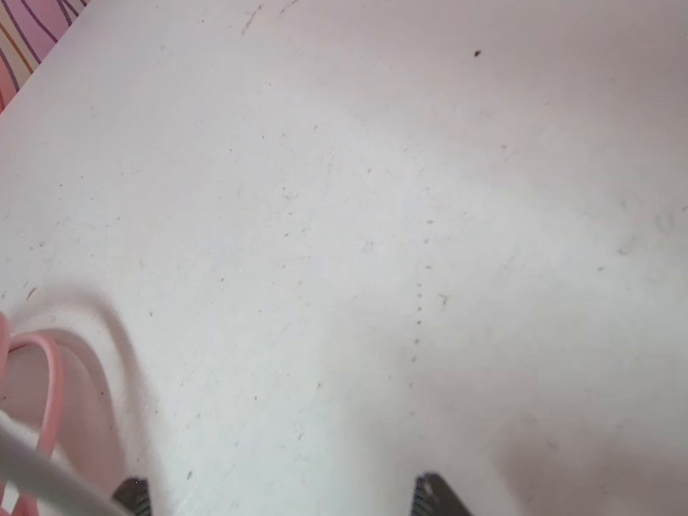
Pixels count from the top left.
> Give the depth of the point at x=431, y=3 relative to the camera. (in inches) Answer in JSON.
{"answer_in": 8.1}
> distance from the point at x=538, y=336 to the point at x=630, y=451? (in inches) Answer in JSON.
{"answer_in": 1.1}
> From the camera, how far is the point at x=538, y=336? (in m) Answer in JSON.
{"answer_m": 0.132}
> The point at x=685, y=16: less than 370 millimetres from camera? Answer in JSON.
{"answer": true}
